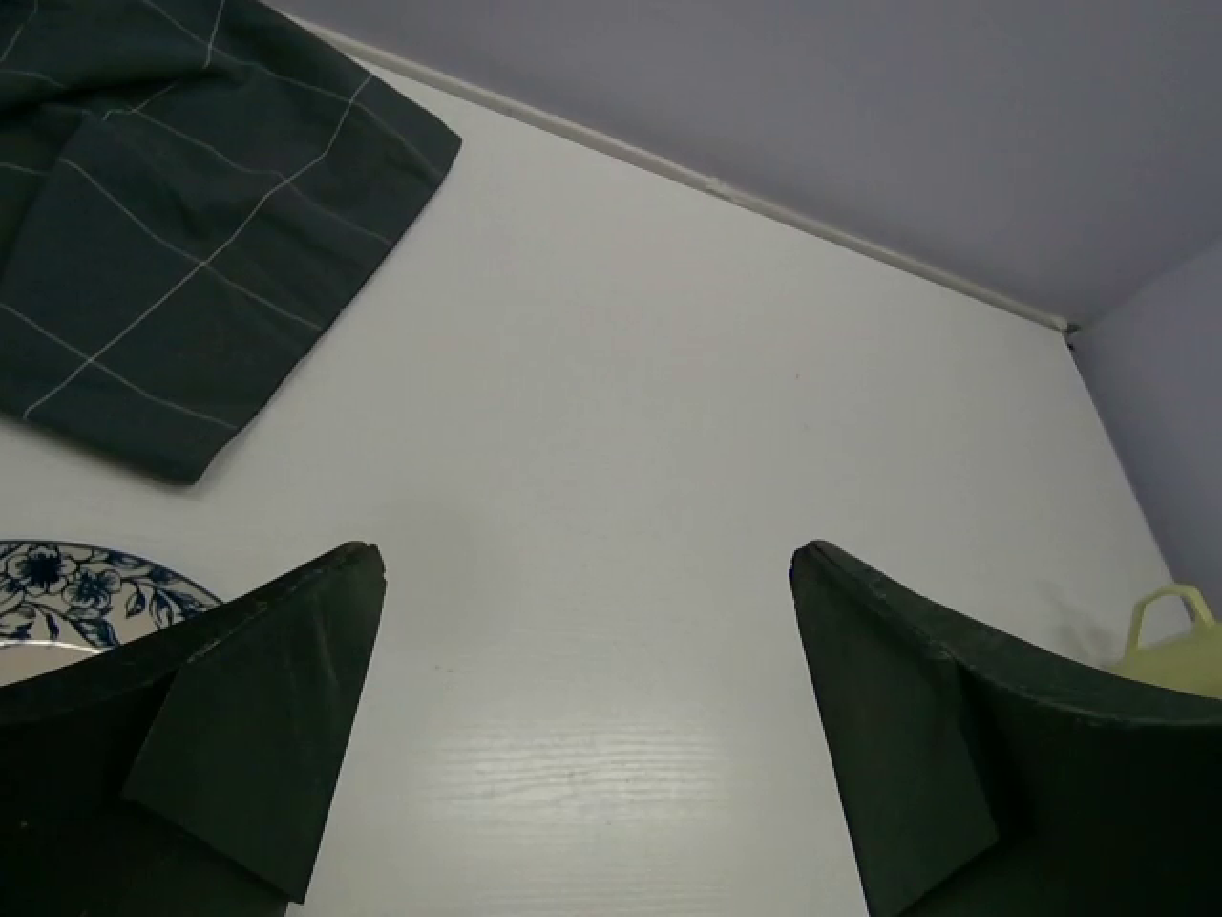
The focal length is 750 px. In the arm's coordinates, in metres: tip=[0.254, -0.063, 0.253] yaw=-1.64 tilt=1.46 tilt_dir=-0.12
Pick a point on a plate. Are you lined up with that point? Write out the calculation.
Plate: at (73, 600)
Going straight down, the gripper lands at: (366, 765)
Gap right in the picture ≈ -0.131 m
Gap up in the picture ≈ 0.052 m
Picture right, in the arm's axes = (cos(yaw), sin(yaw)) = (cos(-1.64), sin(-1.64)) = (-0.069, -0.998)
Picture up, in the arm's axes = (-sin(yaw), cos(yaw)) = (0.998, -0.069)
Move = gap right × picture right + gap up × picture up = -0.131 × (-0.069, -0.998) + 0.052 × (0.998, -0.069) = (0.061, 0.127) m
New position = tip + move = (0.254, -0.063) + (0.061, 0.127) = (0.315, 0.064) m
Length of the move = √(0.061² + 0.127²) = 0.141 m
Lined up (within 0.02 m)? 0.141 ≥ 0.02, so no
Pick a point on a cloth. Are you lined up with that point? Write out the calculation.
Cloth: at (210, 176)
Going straight down, the gripper lands at: (366, 765)
Gap right in the picture ≈ -0.147 m
Gap up in the picture ≈ 0.312 m
Picture right, in the arm's axes = (cos(yaw), sin(yaw)) = (cos(-1.64), sin(-1.64)) = (-0.069, -0.998)
Picture up, in the arm's axes = (-sin(yaw), cos(yaw)) = (0.998, -0.069)
Move = gap right × picture right + gap up × picture up = -0.147 × (-0.069, -0.998) + 0.312 × (0.998, -0.069) = (0.322, 0.125) m
New position = tip + move = (0.254, -0.063) + (0.322, 0.125) = (0.576, 0.062) m
Length of the move = √(0.322² + 0.125²) = 0.345 m
Lined up (within 0.02 m)? 0.345 ≥ 0.02, so no
